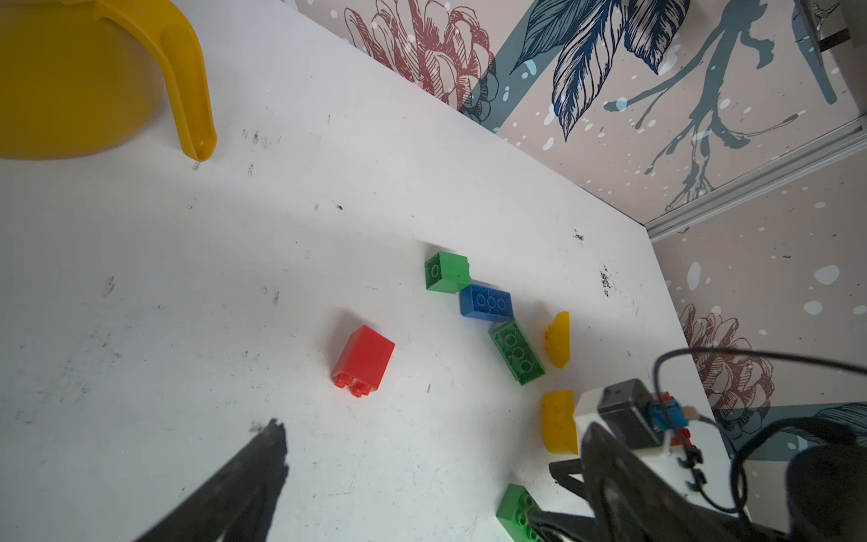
Query: Which way should I jog the tool to line it up with the small green brick near (447,272), left or right?
A. left B. right
Result: B.
Query: How far sideways must you move the gripper to be aligned with the long green brick near (518,351)?
A. left 100 millimetres B. right 100 millimetres
Result: B.
Query: Could you estimate how far the blue brick near (486,301) is from the camera?
A. 351 millimetres B. 169 millimetres
Result: A.
Query: How far ahead of the fingertips is the long green brick near (518,351), measured along the gripper's pointing direction?
A. 119 millimetres B. 207 millimetres C. 359 millimetres
Result: B.
Query: I'm aiming for the blue brick near (486,301): left or right from here?
A. right B. left
Result: A.
